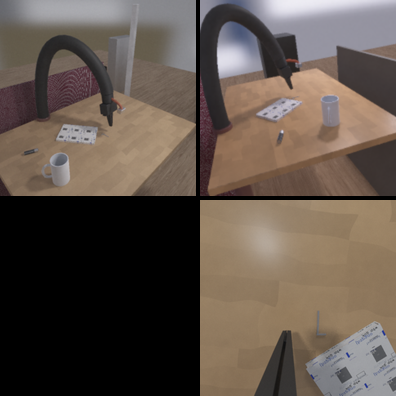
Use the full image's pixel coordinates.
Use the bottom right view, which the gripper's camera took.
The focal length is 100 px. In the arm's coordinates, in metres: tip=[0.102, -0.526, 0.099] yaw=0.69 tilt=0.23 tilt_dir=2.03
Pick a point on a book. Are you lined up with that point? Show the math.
Book: pixel (357, 365)
Where the gripper would land: (288, 324)
Gap right in the picture ~ 0.115 m
Gap up in the picture ~ -0.073 m
Picture right, in the arm's axes = (cos(yaw), sin(yaw)) = (cos(0.69), sin(0.69)) = (0.771, 0.637)
Picture up, in the arm's axes = (-sin(yaw), cos(yaw)) = (-0.637, 0.771)
Move = gap right * picture right + gap up * picture up = 0.115 * (0.771, 0.637) + (-0.073) * (-0.637, 0.771) = (0.135, 0.017) m
Goal = tip + move = (0.102, -0.526) + (0.135, 0.017) = (0.237, -0.509) m
Distance to move = sqrt(0.135**2 + 0.017**2) = 0.136 m
Lined up (within 0.02 m)? 0.136 >= 0.02, so no
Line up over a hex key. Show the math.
Hex key: pixel (317, 325)
Where the gripper would land: (288, 324)
Gap right in the picture ~ 0.049 m
Gap up in the picture ~ -0.003 m
Picture right, in the arm's axes = (cos(yaw), sin(yaw)) = (cos(0.69), sin(0.69)) = (0.771, 0.637)
Picture up, in the arm's axes = (-sin(yaw), cos(yaw)) = (-0.637, 0.771)
Move = gap right * picture right + gap up * picture up = 0.049 * (0.771, 0.637) + (-0.003) * (-0.637, 0.771) = (0.040, 0.029) m
Goal = tip + move = (0.102, -0.526) + (0.040, 0.029) = (0.142, -0.497) m
Distance to move = sqrt(0.040**2 + 0.029**2) = 0.049 m
Lined up before the move (within 0.02 m)? 0.049 >= 0.02, so no
